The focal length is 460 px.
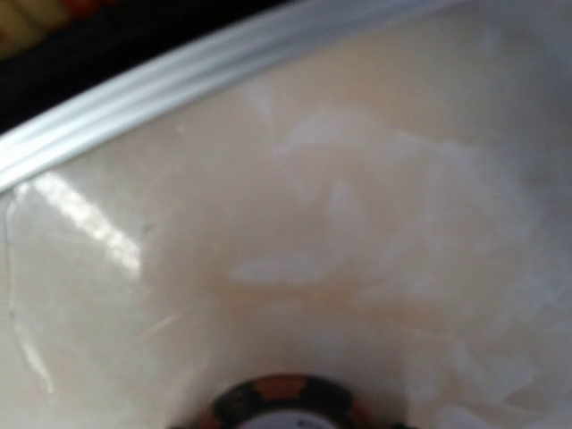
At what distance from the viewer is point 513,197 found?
0.260ft

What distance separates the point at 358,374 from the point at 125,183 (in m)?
0.058

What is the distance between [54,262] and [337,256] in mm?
53

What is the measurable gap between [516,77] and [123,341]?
0.290ft

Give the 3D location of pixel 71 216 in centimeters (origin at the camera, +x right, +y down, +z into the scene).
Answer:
(-3.8, 0.0, 7.8)

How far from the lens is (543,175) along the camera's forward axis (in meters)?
0.078

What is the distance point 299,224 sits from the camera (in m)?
0.079

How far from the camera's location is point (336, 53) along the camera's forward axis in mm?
71

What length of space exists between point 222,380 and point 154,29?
0.067 metres

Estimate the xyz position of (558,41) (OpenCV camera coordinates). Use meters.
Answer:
(0.049, -0.031, 0.071)

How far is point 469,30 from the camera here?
7.0 centimetres

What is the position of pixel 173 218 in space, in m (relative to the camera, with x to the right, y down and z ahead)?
(-0.019, 0.001, 0.079)

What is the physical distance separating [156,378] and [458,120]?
0.076 m

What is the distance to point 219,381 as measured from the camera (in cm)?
8.9

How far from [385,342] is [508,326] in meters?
0.027

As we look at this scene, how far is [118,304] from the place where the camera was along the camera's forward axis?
0.083 metres

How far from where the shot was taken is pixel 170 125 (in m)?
0.074

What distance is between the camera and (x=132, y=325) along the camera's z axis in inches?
3.33
